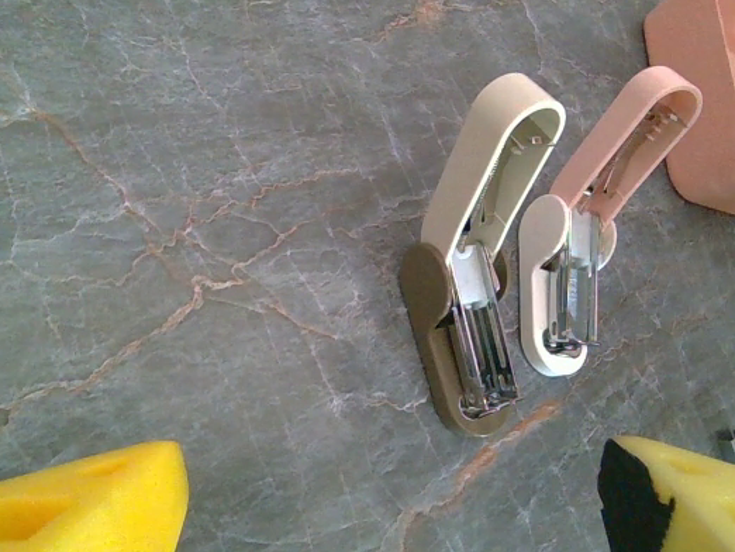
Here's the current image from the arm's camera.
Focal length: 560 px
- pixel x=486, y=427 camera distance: 183mm
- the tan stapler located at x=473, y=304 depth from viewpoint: 176mm
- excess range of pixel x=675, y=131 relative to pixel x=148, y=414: 37mm
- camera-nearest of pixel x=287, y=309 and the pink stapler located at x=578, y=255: Pixel x=287, y=309
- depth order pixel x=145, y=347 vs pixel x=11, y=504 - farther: Pixel x=145, y=347
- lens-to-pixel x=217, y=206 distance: 169mm
